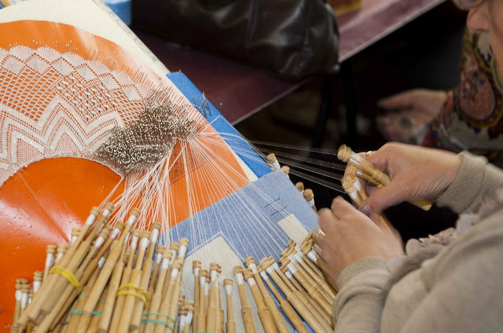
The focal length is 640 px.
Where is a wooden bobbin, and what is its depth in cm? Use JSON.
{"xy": [54, 278], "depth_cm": 50.6}
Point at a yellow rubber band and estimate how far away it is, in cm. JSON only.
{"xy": [67, 276], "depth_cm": 50.9}
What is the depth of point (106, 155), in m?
0.631
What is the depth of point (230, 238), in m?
0.612
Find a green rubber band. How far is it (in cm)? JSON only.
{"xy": [157, 322], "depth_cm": 50.7}
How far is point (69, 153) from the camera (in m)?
0.620
